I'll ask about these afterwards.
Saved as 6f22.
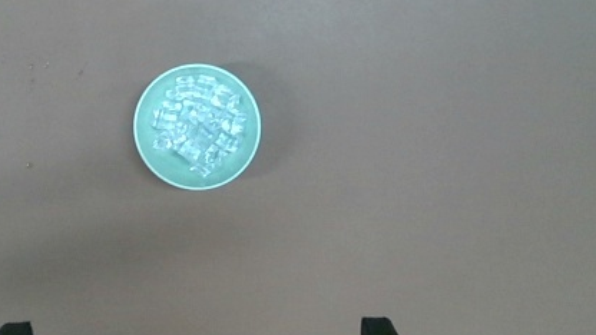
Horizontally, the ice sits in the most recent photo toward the left.
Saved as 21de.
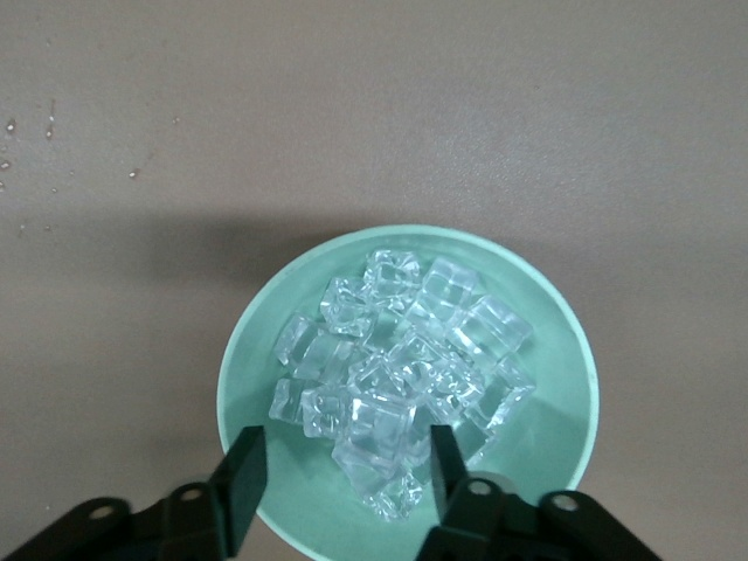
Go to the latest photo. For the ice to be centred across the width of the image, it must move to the left.
